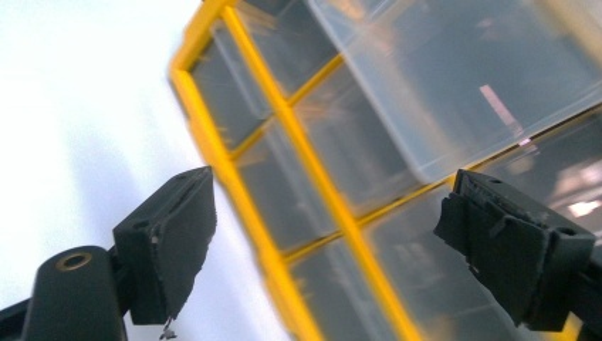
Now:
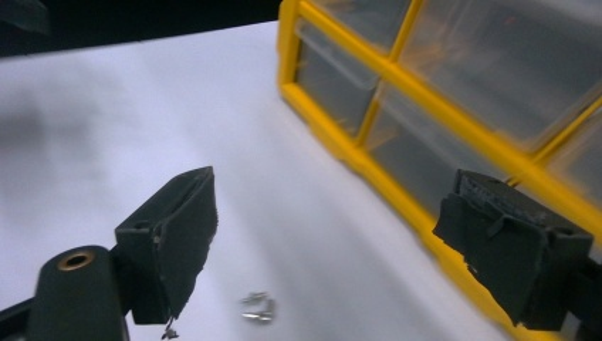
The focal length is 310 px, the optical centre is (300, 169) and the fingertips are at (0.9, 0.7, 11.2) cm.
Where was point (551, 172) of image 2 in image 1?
[363, 234]
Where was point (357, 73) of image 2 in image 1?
[255, 99]
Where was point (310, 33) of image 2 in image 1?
[224, 39]
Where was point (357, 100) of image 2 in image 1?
[245, 120]
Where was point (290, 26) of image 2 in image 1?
[207, 21]
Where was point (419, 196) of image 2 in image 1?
[267, 219]
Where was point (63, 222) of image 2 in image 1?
out of view
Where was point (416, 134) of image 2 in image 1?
[285, 172]
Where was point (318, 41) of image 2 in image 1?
[230, 52]
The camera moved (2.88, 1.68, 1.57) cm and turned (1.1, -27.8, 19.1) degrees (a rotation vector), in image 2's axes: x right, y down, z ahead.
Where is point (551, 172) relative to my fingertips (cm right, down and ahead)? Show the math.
In image 1: (363, 234)
Lens distortion: small, but the point shifts too little to triangulate reliably
Depth by eye ≈ 18.0 cm
Right of the camera ≈ 14.8 cm
Down from the camera ≈ 0.2 cm
Offset = (right, down, depth) − fingertips = (14.8, 0.2, 18.0) − (0.9, 0.7, 11.2) = (13.9, -0.5, 6.8) cm
Between the fingers? no
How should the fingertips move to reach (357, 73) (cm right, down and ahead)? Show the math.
In image 1: (255, 99)
Lens distortion: small
Without the rotation = (255, 99) rotated by (-1.1, 27.8, -19.1) degrees = (386, 96)
Disparity in x = 386 − 357 = 29 px
Pixels from centre = 386 − 300 = 86 px
Depth = (focal length × move right − pixels from centre × move ahead) ÷ disparity = (310 × 2.88 − 86 × 1.57) ÷ 29 = (892.8 − 135.02) ÷ 29 = 757.78 ÷ 29 = 26.1 cm
Right of the camera = (x − centre x) × depth ÷ focal length = (357 − 300) × 26.1 ÷ 310 = 4.8 cm
Down from the camera = (y − centre y) × depth ÷ focal length = (73 − 169) × 26.1 ÷ 310 = -8.1 cm
Offset = (right, down, depth) − fingertips = (4.8, -8.1, 26.1) − (0.9, 0.7, 11.2) = (3.9, -8.8, 14.9) cm
Between the fingers? no
